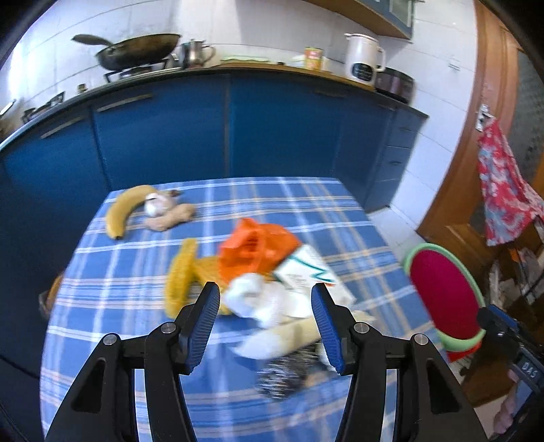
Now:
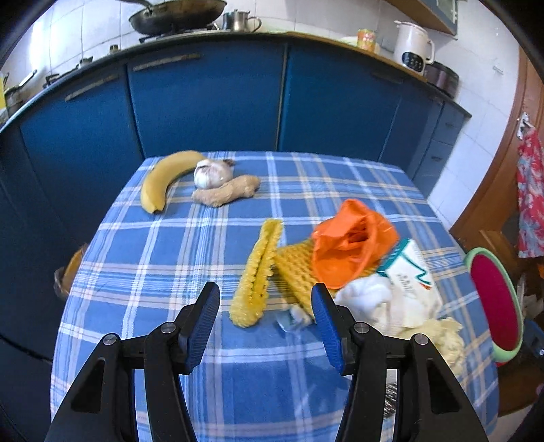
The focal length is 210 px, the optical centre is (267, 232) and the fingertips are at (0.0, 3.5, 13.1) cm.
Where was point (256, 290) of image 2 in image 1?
[176, 293]
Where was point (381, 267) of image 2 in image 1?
[274, 269]
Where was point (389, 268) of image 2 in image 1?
[279, 270]
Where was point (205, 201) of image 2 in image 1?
[153, 227]
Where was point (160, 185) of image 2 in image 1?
[120, 216]
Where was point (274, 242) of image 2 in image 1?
[190, 255]
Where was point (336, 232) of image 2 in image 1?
[233, 244]
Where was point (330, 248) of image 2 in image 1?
[233, 257]
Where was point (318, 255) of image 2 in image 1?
[225, 263]
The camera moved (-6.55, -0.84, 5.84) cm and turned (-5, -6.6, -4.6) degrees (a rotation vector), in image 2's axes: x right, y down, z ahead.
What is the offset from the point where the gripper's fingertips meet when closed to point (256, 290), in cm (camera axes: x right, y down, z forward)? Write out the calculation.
Same point in image 1: (176, 293)
Lens distortion: too large to triangulate
Depth by eye ≈ 14.1 cm
Right of the camera = (x - centre x) * depth / focal length = (256 - 267) * 14.1 / 210 = -0.7 cm
Down from the camera = (y - centre y) * depth / focal length = (290 - 232) * 14.1 / 210 = 3.9 cm
Offset = (right, down, depth) - fingertips = (-0.7, 3.9, 14.1) - (0.0, 3.5, 13.1) = (-0.7, 0.4, 1.0) cm
Is that point where the fingertips would close? maybe
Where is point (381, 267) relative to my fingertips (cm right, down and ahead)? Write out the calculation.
Same point in image 1: (274, 269)
Lens distortion: too large to triangulate
Depth by eye ≈ 15.3 cm
Right of the camera ≈ 9.4 cm
Down from the camera ≈ 2.9 cm
Offset = (right, down, depth) - fingertips = (9.4, 2.9, 15.3) - (0.0, 3.5, 13.1) = (9.4, -0.6, 2.2) cm
Is that point where the fingertips would close? no
